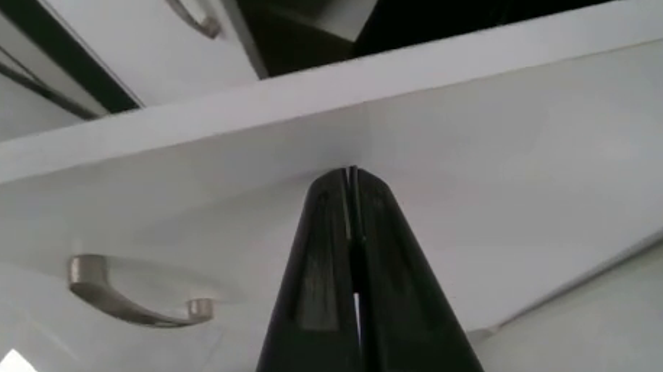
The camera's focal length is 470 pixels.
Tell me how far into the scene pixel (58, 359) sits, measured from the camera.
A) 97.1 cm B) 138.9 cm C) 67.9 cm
A
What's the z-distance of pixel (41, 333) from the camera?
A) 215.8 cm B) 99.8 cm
B
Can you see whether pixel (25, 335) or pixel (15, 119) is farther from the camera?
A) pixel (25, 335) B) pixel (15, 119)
B
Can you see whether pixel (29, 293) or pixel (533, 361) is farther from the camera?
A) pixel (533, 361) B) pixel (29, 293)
B
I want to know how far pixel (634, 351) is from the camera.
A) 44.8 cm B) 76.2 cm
B
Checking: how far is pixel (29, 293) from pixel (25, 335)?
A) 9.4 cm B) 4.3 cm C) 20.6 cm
A
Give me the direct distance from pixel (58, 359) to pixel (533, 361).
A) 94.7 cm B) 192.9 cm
A
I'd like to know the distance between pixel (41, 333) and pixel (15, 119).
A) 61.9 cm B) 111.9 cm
A
